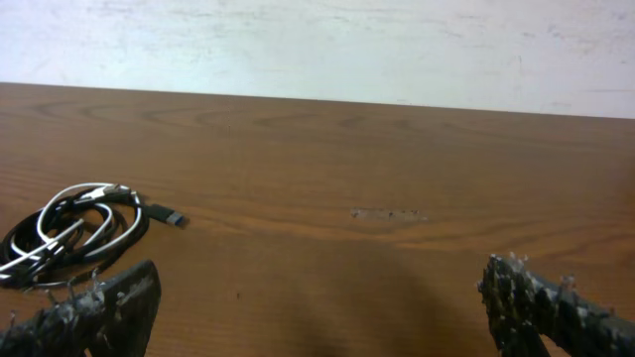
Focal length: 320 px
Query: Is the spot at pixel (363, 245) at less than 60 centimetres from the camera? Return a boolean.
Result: True
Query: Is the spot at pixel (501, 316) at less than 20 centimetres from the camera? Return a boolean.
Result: True
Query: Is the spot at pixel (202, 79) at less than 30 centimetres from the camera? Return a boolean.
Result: False
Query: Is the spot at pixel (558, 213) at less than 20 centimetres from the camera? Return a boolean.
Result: False
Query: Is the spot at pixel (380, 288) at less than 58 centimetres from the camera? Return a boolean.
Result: True
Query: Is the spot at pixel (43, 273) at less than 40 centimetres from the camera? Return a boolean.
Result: True
